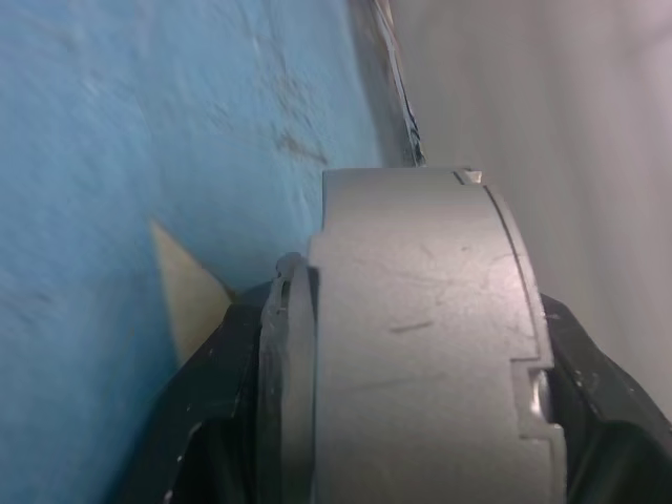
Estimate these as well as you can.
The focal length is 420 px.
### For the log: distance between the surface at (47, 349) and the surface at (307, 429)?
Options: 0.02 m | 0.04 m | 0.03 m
0.04 m

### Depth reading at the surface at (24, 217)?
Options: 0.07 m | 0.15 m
0.07 m

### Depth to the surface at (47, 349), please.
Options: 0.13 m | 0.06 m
0.06 m

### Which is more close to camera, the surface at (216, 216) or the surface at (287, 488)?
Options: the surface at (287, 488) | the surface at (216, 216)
the surface at (287, 488)

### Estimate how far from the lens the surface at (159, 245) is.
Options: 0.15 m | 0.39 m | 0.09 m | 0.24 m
0.09 m

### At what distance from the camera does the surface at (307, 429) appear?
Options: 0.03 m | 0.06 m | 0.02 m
0.06 m

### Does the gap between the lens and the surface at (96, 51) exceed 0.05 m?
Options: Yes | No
Yes

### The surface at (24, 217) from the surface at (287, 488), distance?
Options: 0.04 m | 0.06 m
0.06 m

